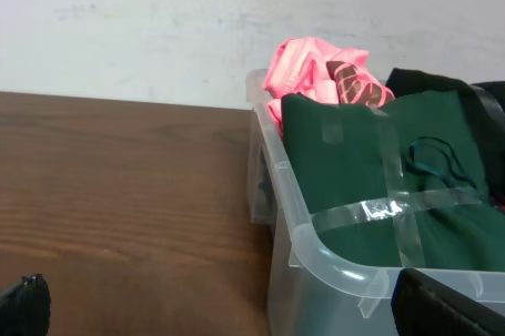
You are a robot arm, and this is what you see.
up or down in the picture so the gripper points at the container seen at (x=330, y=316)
Down from the camera's view.

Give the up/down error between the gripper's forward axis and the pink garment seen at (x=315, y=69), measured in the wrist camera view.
Moving 0.6 cm up aligns it.

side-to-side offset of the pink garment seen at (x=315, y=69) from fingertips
Estimate: 9.2 cm to the right.

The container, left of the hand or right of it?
Hmm, right.

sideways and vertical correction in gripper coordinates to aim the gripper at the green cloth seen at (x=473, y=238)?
The sideways and vertical offset from the gripper's axis to the green cloth seen at (x=473, y=238) is 14.2 cm to the right and 5.0 cm down.

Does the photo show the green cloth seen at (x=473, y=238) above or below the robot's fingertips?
The green cloth seen at (x=473, y=238) appears above the robot's fingertips in the photo.

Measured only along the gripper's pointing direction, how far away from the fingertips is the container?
5.4 cm in the pointing direction.

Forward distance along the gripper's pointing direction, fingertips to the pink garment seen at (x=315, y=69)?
Around 25.6 cm to go.

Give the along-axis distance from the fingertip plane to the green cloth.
8.5 cm along the approach axis.

